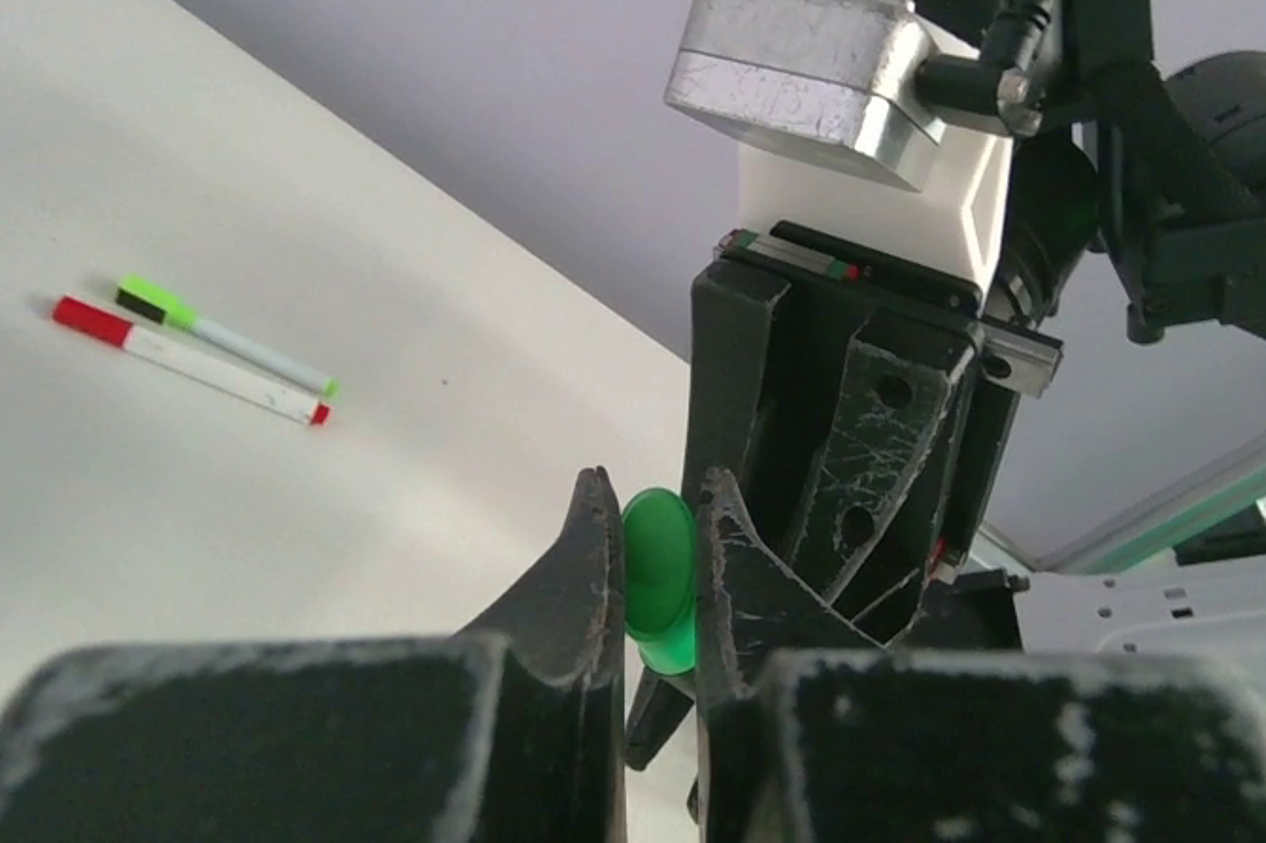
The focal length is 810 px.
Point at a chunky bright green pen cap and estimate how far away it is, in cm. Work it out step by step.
Pixel: (176, 314)
Opposite edges: (127, 275), (191, 325)
Apparent size = √((191 − 127)² + (325 − 275)²) = 81 px
Real size ≈ 3.6 cm
Depth = focal length × real size ÷ apparent size = 810 × 3.6 ÷ 81 = 36.0 cm
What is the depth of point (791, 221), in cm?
20.4
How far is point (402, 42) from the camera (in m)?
0.597
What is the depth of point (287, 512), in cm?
36.1
